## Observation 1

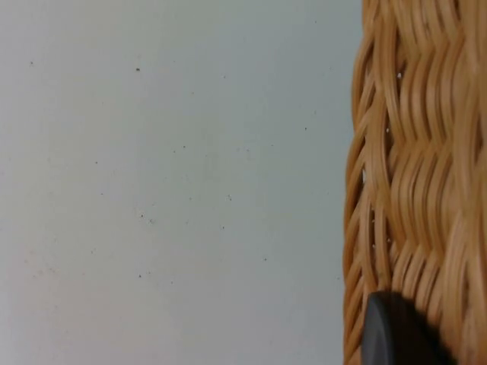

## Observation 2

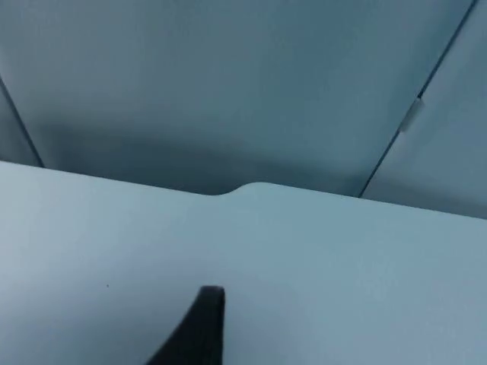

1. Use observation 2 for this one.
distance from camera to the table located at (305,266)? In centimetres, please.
46.2 centimetres
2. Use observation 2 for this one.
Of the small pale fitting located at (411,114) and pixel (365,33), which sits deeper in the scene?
the small pale fitting located at (411,114)
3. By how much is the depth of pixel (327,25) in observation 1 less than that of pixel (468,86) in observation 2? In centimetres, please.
12.3 centimetres
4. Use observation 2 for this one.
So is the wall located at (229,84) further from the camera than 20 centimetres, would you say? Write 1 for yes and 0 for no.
1
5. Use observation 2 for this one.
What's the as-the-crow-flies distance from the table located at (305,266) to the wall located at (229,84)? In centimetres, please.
19.2 centimetres
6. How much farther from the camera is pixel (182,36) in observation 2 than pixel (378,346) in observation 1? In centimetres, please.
28.7 centimetres
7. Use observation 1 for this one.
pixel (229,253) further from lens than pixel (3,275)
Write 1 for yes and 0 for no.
1
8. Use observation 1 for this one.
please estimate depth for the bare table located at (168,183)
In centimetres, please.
24.8 centimetres
